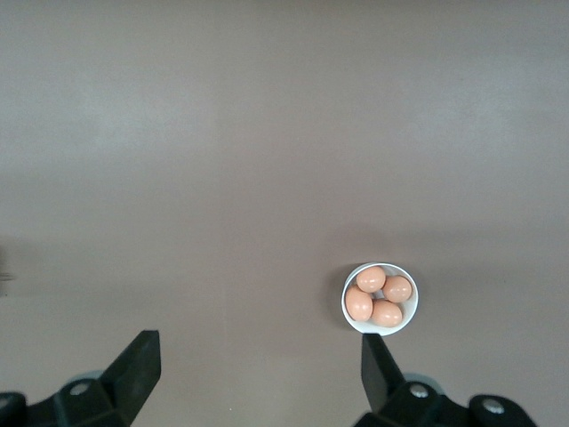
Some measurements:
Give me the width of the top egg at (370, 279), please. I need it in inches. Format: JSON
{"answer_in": 1.8}
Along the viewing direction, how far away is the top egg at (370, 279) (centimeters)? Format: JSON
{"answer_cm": 52.0}
